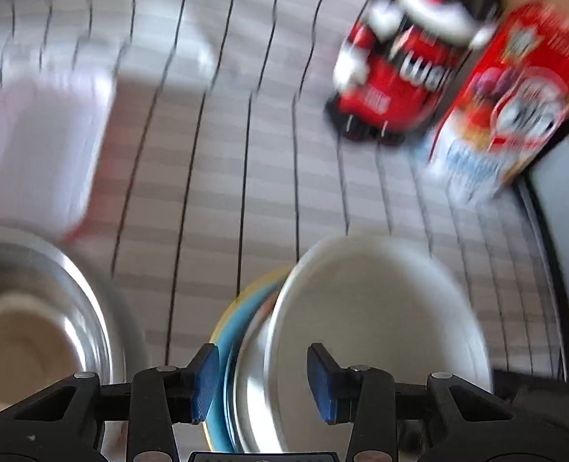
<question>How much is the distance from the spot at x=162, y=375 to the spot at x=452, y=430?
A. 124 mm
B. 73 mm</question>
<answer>B. 73 mm</answer>
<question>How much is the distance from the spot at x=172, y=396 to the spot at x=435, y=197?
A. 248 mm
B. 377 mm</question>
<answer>B. 377 mm</answer>
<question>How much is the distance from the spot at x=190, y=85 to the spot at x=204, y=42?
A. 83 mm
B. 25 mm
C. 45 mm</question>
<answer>C. 45 mm</answer>
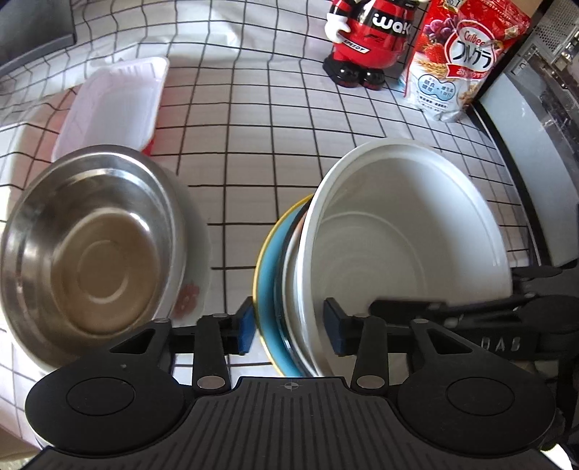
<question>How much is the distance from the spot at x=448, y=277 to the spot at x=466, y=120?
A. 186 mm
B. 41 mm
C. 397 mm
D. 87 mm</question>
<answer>C. 397 mm</answer>
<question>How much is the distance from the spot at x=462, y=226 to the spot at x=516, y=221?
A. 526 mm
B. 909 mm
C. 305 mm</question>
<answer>C. 305 mm</answer>
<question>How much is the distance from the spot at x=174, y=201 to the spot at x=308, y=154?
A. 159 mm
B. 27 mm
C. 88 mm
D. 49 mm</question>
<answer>A. 159 mm</answer>
